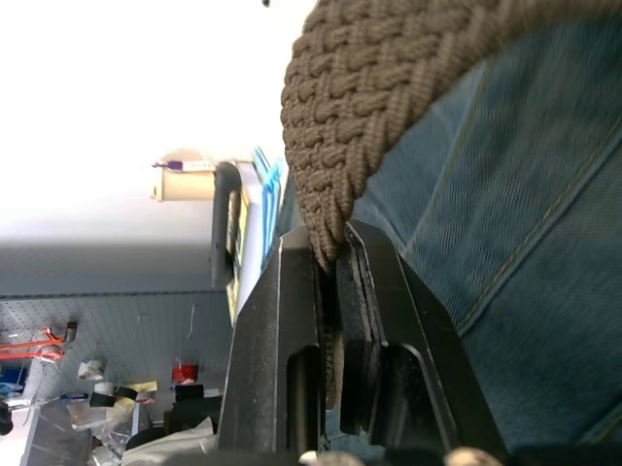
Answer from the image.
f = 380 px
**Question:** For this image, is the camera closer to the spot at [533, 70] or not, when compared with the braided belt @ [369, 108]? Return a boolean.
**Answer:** False

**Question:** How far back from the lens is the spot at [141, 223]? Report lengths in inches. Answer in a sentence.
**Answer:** The camera is separated from the spot at [141, 223] by 37.0 inches.

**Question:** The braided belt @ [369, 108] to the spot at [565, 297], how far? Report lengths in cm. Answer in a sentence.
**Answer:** Measured in 3D, the distance from the braided belt @ [369, 108] to the spot at [565, 297] is 9.8 centimeters.

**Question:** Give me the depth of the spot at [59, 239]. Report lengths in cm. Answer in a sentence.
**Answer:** Along the camera's viewing axis, the spot at [59, 239] is 94.1 centimeters out.

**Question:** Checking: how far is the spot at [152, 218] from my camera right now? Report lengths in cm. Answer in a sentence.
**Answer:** Seen from the camera, the spot at [152, 218] lies at a depth of 93.7 centimeters.

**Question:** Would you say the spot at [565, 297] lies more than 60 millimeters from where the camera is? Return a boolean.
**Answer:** True

